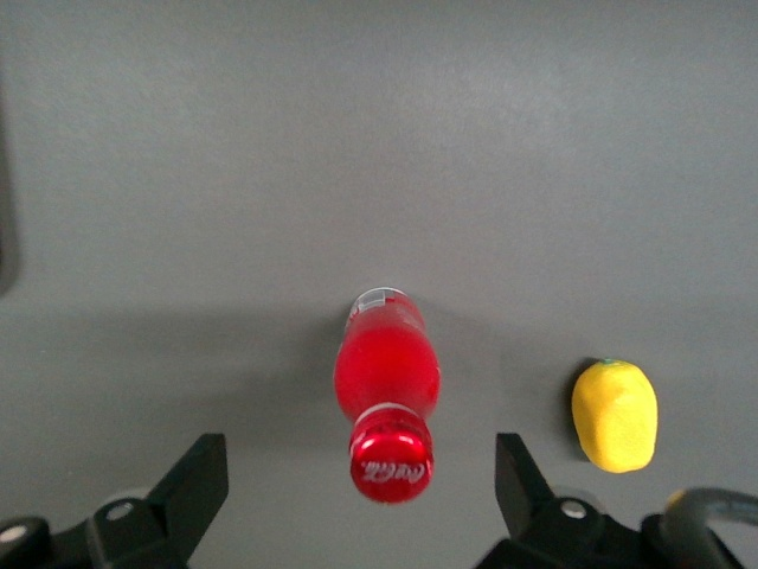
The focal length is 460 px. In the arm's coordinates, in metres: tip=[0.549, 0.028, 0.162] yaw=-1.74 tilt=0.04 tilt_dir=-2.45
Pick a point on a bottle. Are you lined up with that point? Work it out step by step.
Bottle: pixel (387, 368)
Going straight down, the gripper lands at: (355, 441)
Gap right in the picture ≈ 0.013 m
Gap up in the picture ≈ 0.013 m
Picture right, in the arm's axes = (cos(yaw), sin(yaw)) = (cos(-1.74), sin(-1.74)) = (-0.168, -0.986)
Picture up, in the arm's axes = (-sin(yaw), cos(yaw)) = (0.986, -0.168)
Move = gap right · picture right + gap up · picture up = 0.013 · (-0.168, -0.986) + 0.013 · (0.986, -0.168) = (0.011, -0.015) m
Goal = tip + move = (0.549, 0.028) + (0.011, -0.015) = (0.560, 0.013) m
Length of the move = √(0.011² + (-0.015)²) = 0.019 m
Lined up (within 0.02 m)? 0.019 < 0.02, so yes
